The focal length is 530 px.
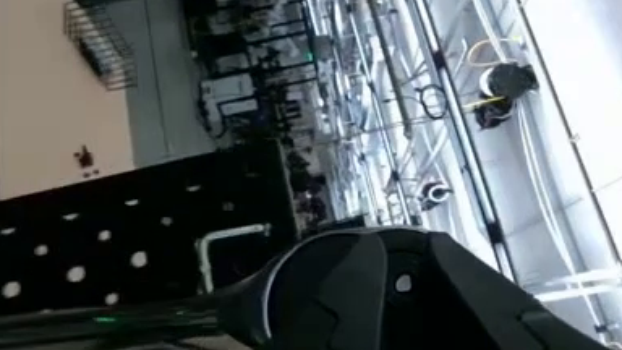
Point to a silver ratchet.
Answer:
[104, 326]

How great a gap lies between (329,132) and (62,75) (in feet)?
11.589

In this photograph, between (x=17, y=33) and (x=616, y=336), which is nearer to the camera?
(x=17, y=33)

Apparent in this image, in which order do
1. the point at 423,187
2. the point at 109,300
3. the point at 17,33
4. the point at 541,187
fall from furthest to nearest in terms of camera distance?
1. the point at 423,187
2. the point at 541,187
3. the point at 17,33
4. the point at 109,300

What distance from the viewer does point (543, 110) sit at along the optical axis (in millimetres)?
3373

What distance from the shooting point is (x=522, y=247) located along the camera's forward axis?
395.7 cm

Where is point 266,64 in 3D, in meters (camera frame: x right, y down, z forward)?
(-0.403, -1.023, 4.842)

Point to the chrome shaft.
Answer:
(177, 318)

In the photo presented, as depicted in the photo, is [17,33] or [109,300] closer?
[109,300]

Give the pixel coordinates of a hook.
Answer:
(230,232)

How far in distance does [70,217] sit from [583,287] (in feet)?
11.515

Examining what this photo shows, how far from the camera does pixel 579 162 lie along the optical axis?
120.08 inches

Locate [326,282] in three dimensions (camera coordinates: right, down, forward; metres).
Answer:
(0.002, 0.016, 0.080)

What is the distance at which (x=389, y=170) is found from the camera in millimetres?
4689

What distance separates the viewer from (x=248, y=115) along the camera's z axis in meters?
4.895

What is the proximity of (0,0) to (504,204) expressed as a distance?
3.714 meters

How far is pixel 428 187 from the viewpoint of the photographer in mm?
4555

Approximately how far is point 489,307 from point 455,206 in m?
4.675

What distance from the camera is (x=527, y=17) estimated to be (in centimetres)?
332.9

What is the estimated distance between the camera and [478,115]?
3.819m
